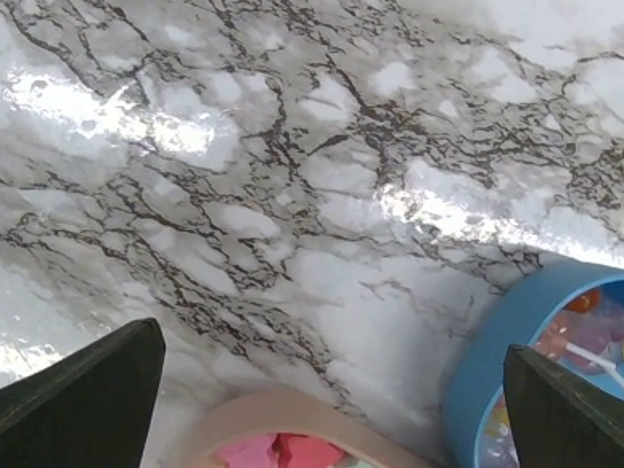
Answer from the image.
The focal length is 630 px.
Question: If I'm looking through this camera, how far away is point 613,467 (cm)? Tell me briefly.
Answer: Its depth is about 8.7 cm.

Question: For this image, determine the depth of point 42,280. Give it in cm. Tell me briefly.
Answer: 21.9 cm, roughly.

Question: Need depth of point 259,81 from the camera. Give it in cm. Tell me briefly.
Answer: 22.2 cm.

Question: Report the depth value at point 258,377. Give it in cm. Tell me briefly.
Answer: 23.1 cm, roughly.

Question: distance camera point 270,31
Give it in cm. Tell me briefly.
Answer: 22.1 cm or so.

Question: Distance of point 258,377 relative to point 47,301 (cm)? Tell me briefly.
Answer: Around 7.7 cm, point to point.

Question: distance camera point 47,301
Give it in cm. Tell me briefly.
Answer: Somewhere near 21.9 cm.

